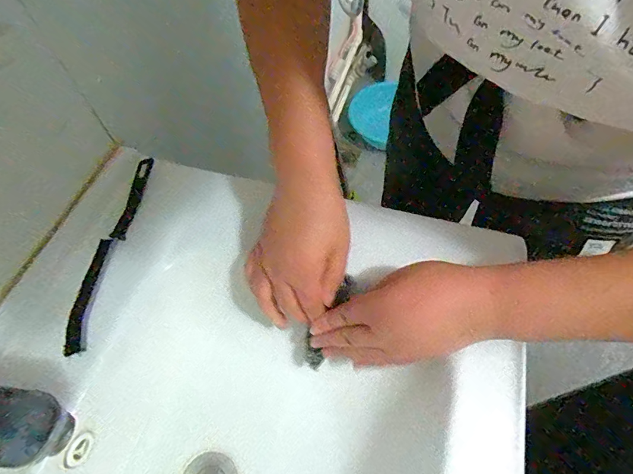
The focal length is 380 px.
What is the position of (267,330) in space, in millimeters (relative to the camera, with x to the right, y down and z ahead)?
(-55, 106, 427)

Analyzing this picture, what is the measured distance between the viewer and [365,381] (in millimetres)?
406

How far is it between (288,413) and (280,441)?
2.7 cm

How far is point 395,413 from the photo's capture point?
382mm

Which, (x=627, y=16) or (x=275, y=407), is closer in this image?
(x=627, y=16)

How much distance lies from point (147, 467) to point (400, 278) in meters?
0.318

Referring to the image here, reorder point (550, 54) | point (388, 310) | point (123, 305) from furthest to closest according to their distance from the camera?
point (123, 305), point (388, 310), point (550, 54)

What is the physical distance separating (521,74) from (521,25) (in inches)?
1.38

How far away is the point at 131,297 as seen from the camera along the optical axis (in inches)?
15.18

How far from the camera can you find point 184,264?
1.344ft

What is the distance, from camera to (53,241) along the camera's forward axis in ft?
1.294

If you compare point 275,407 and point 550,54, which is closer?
point 550,54

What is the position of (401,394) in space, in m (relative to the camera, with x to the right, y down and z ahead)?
(0.087, 0.160, 0.386)

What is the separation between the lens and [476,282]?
289 mm

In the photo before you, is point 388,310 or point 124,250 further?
point 124,250

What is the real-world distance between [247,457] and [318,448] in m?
0.076

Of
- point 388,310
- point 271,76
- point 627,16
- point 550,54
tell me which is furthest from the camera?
point 271,76

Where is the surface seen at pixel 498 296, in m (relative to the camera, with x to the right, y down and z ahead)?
(0.132, 0.043, 0.277)

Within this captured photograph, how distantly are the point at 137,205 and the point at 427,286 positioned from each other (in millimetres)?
325

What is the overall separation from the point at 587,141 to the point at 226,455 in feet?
1.444

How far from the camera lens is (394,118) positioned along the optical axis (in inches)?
16.44

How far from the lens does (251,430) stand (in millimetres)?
413

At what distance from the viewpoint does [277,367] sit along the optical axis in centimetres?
42.7
